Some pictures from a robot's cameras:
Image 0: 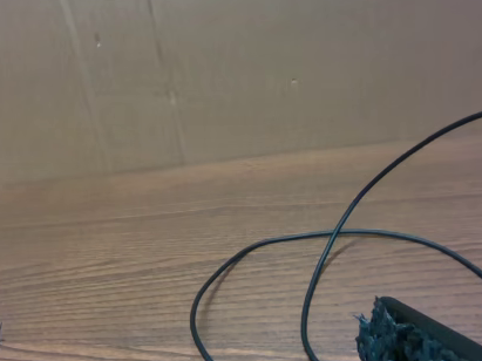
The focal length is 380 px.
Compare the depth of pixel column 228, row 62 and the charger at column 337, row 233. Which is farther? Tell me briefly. pixel column 228, row 62
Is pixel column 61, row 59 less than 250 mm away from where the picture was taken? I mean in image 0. no
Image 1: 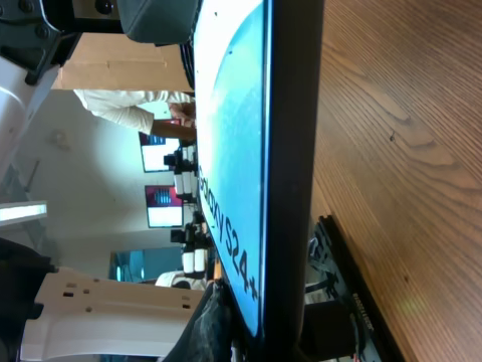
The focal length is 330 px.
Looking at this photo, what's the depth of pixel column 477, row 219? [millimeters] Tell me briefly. Depth: 245 mm.
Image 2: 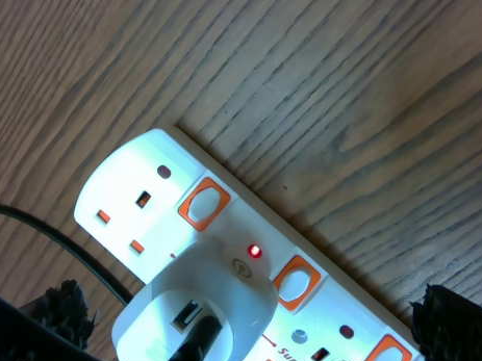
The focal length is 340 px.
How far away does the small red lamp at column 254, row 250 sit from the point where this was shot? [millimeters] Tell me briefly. Estimated at 153 mm.
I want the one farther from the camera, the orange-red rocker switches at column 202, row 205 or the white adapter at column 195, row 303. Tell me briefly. My answer is the orange-red rocker switches.
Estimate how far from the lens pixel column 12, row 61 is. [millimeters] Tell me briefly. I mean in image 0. The camera is 589 mm from pixel column 12, row 61.
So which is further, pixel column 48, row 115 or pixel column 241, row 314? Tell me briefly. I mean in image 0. Pixel column 48, row 115 is further away.
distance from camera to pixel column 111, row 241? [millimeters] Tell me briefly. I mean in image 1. I'd say 4342 mm.
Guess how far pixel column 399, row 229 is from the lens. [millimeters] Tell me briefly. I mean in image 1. Pixel column 399, row 229 sits about 336 mm away.
